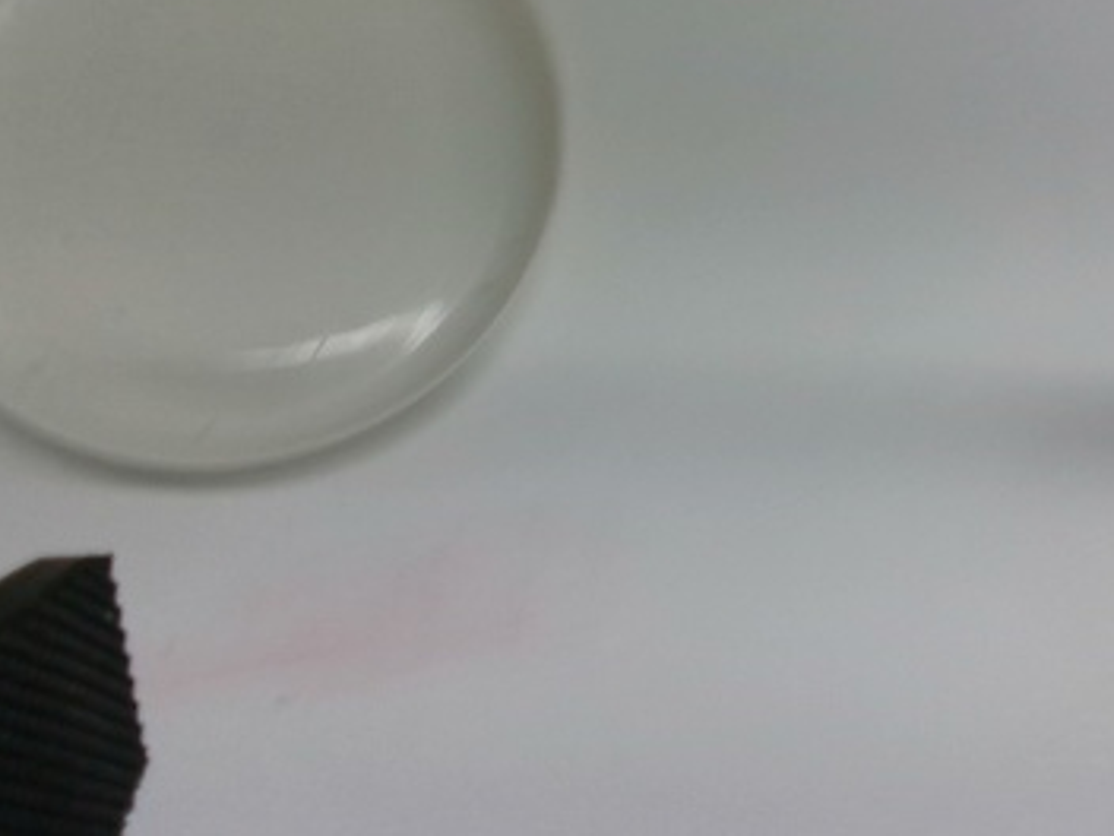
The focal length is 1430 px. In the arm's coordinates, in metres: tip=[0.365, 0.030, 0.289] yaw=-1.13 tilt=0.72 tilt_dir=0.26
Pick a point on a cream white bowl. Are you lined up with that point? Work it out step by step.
Cream white bowl: at (223, 140)
Where the gripper would land if it went straight down: (538, 765)
Gap right in the image: about -0.096 m
Gap up in the image: about 0.170 m
Image right, in the arm's axes = (cos(yaw), sin(yaw)) = (cos(-1.13), sin(-1.13)) = (0.427, -0.904)
Image up, in the arm's axes = (-sin(yaw), cos(yaw)) = (0.904, 0.427)
Move = gap right * image right + gap up * image up = -0.096 * (0.427, -0.904) + 0.170 * (0.904, 0.427) = (0.113, 0.159) m
New position = tip + move = (0.365, 0.030) + (0.113, 0.159) = (0.478, 0.189) m
Distance to move = sqrt(0.113^2 + 0.159^2) = 0.195 m
Lined up (within 0.02 m)? 0.195 >= 0.02, so no
